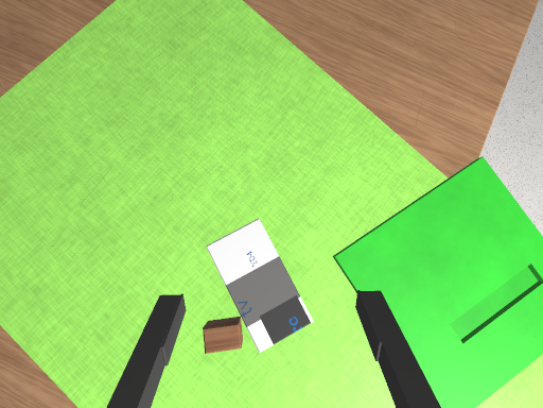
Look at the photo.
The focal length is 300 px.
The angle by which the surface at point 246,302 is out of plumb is 90°.
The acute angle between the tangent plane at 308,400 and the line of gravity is 90°.
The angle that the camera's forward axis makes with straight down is 9°.
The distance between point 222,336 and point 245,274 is 10.2 cm.
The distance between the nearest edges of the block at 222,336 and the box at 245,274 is 1.7 cm.
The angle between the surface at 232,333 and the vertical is 88°.
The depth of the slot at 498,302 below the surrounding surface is 0.7 cm.
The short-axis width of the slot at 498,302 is 2.1 cm.
